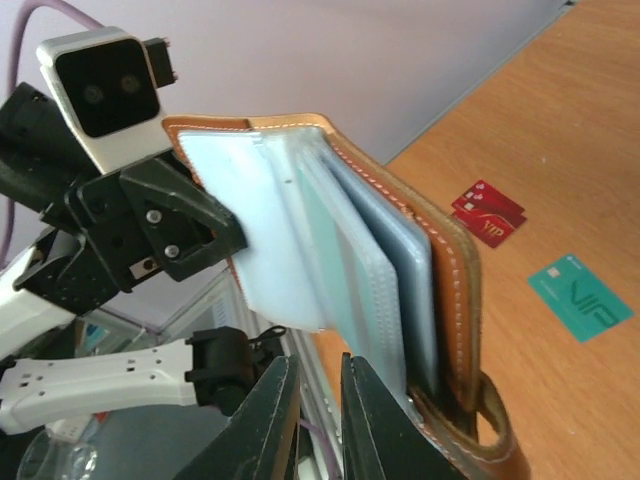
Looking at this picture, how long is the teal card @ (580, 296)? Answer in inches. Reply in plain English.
The real-world length of the teal card @ (580, 296) comes to approximately 3.2 inches.

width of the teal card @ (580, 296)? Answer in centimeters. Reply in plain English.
Width-wise, the teal card @ (580, 296) comes in at 5.5 centimeters.

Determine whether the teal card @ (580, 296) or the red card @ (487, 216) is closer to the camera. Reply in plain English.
Out of the teal card @ (580, 296) and the red card @ (487, 216), closest to the camera is the teal card.

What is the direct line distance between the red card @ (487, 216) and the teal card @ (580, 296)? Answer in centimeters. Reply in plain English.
In the real scene, the red card @ (487, 216) and the teal card @ (580, 296) are separated by 14.8 centimeters, point to point.

